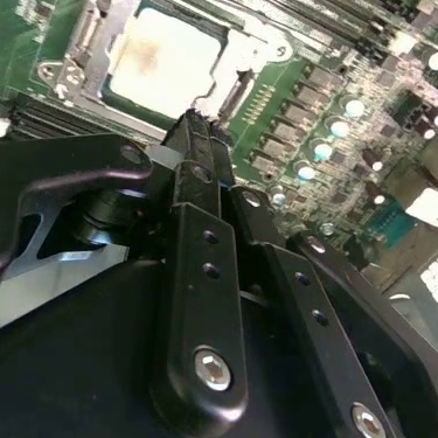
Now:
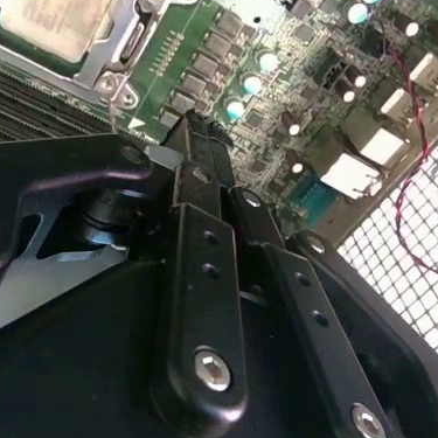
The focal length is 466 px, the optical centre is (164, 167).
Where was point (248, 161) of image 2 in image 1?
[330, 194]
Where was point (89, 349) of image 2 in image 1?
on the gripper
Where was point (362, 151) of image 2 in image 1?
out of view
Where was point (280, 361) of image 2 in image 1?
on the gripper
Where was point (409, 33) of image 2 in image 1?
out of view
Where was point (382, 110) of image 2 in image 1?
out of view
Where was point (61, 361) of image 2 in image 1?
on the gripper
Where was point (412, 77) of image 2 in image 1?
out of view
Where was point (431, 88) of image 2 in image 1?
out of view
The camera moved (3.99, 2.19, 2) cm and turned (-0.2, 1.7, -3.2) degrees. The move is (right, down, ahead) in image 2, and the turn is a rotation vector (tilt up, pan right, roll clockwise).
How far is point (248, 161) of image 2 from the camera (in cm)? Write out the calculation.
In image 1: (330, 194)
Lens distortion: small
Without the rotation = (330, 194) rotated by (0.2, -1.7, 3.2) degrees = (313, 201)
Disparity in x = 313 - 248 = 65 px
Pixels from centre = 313 - 164 = 149 px
Depth = (focal length · move right - pixels from centre · move ahead) / disparity = (466 · 3.99 - 149 · 2) / 65 = (1859.34 - 298) / 65 = 1561.34 / 65 = 24.0 cm
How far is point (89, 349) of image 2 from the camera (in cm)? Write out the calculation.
In image 1: it moves with the camera, so can't triangulate
Depth ≈ 6.5 cm
